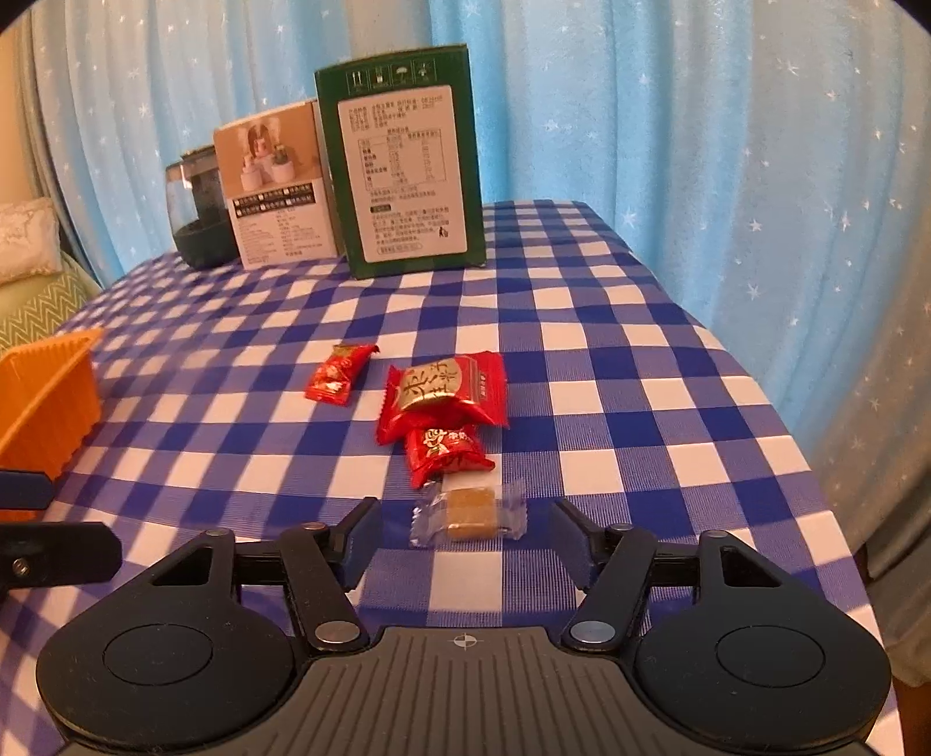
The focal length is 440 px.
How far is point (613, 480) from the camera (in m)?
0.191
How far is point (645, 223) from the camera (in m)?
0.611
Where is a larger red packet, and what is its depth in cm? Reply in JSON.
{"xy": [464, 389], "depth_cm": 20.7}
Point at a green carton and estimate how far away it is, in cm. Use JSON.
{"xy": [395, 114], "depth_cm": 29.0}
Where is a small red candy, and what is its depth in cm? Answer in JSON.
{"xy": [331, 384], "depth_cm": 25.3}
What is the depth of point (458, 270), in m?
0.376
